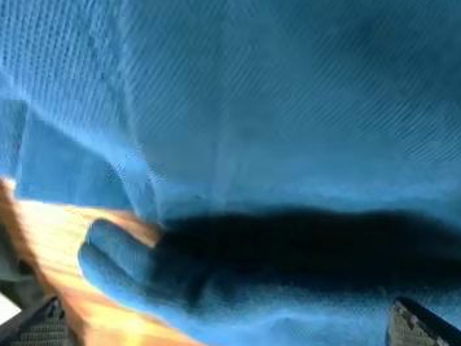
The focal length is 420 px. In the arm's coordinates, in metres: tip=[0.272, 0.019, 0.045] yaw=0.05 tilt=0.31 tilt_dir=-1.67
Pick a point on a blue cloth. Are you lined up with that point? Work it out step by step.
Blue cloth: at (368, 90)
Spot straight below the gripper: (233, 182)
Offset right in the picture ≈ 0.033 m
Offset up in the picture ≈ 0.032 m
Picture right, in the arm's axes = (cos(yaw), sin(yaw)) = (cos(0.05), sin(0.05)) = (0.999, 0.050)
Picture up, in the arm's axes = (-sin(yaw), cos(yaw)) = (-0.050, 0.999)
Move = offset right · picture right + offset up · picture up = 0.033 · (0.999, 0.050) + 0.032 · (-0.050, 0.999) = (0.031, 0.034) m
New position = tip + move = (0.272, 0.019) + (0.031, 0.034) = (0.303, 0.053) m
Length of the move = √(0.031² + 0.034²) = 0.046 m
Lined up (within 0.02 m)? 0.046 ≥ 0.02, so no
